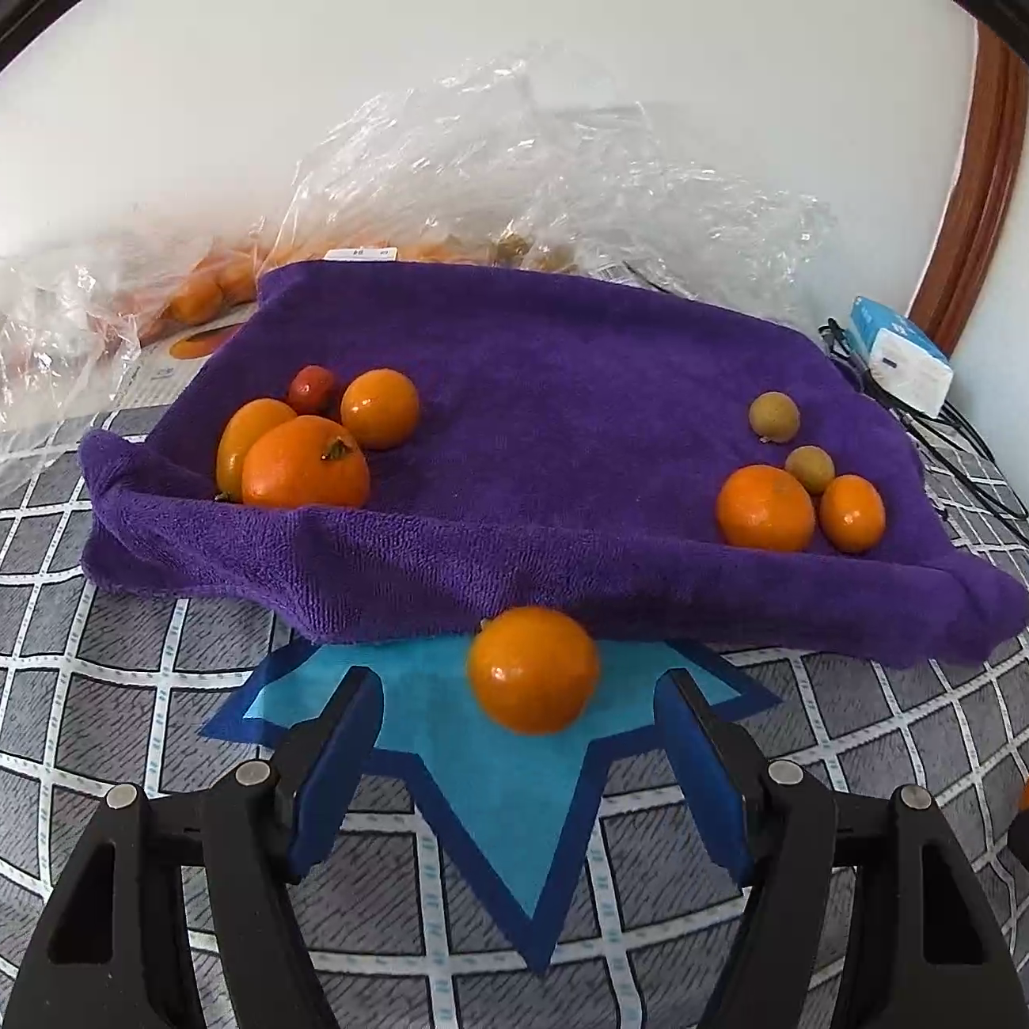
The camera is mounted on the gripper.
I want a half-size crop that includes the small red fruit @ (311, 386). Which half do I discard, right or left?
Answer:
right
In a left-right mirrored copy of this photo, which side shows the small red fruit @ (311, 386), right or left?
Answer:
right
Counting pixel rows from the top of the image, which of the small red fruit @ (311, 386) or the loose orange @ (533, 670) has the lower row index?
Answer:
the small red fruit
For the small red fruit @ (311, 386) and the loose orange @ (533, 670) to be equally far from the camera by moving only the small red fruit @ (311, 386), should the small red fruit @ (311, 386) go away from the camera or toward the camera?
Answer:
toward the camera
